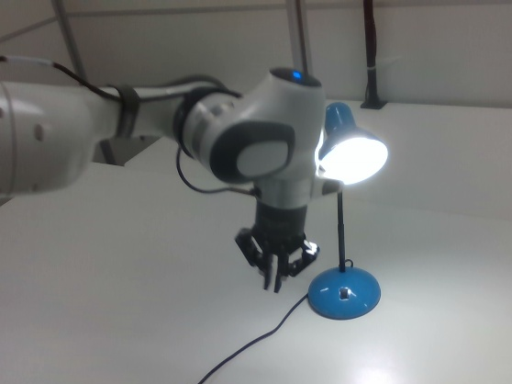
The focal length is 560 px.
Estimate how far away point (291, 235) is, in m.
0.80
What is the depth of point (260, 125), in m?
0.66
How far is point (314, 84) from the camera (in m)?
0.68
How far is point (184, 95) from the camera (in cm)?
70.2
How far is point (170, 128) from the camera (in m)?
0.72
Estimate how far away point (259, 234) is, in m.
0.84
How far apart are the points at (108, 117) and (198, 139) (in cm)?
10.5
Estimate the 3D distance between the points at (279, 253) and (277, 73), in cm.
27.7
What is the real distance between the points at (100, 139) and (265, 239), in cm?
28.5
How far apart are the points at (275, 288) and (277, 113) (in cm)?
32.2
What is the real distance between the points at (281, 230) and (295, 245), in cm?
5.1
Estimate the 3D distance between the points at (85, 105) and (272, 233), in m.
0.33
